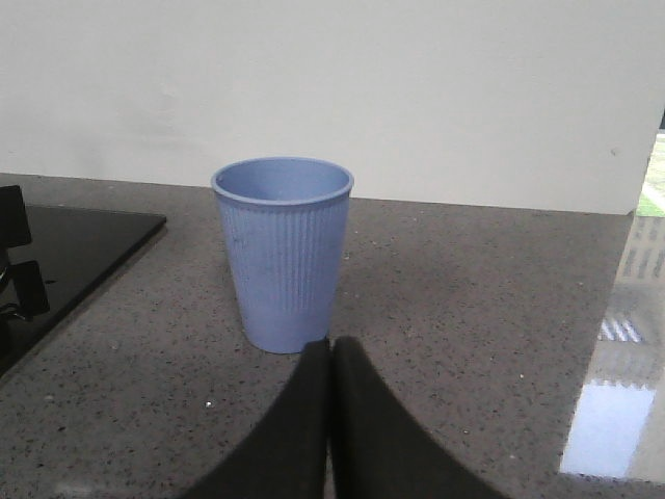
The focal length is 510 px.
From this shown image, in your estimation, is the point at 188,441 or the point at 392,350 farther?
the point at 392,350

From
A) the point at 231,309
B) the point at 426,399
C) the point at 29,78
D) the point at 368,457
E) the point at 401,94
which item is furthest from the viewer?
the point at 29,78

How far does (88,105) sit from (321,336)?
41.0 cm

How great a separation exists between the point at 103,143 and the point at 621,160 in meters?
0.552

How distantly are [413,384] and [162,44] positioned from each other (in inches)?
16.92

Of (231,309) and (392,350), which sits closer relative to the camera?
(392,350)

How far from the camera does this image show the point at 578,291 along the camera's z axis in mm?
396

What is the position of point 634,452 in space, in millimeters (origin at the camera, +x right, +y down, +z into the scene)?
(148, 107, 256)

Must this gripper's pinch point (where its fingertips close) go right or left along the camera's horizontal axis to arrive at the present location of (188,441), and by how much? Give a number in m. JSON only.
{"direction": "left", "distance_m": 0.074}

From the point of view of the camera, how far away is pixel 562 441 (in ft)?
0.857

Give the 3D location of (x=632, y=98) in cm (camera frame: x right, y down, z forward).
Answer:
(27.8, -13.2, 48.3)

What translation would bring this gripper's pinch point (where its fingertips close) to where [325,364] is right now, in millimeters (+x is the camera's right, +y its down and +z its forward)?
(-3, -7, -18)

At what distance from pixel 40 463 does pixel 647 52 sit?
55.0cm

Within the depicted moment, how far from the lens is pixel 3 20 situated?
0.532 meters

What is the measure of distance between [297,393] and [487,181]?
1.602 feet

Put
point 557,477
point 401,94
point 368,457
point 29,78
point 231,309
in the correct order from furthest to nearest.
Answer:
point 29,78
point 401,94
point 231,309
point 557,477
point 368,457

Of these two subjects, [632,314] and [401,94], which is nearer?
[632,314]

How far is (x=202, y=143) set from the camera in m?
0.566

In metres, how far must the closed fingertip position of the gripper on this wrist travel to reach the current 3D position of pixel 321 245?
0.163

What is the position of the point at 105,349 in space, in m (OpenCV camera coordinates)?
(-0.143, 0.069, 0.318)

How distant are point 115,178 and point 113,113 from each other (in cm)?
7.6

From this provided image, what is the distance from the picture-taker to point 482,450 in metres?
0.254

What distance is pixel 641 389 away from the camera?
0.298m

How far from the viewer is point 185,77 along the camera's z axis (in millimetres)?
539

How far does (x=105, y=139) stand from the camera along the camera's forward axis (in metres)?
0.578

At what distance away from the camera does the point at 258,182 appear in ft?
1.067

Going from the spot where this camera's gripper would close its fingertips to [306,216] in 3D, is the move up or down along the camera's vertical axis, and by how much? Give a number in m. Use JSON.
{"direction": "up", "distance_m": 0.043}
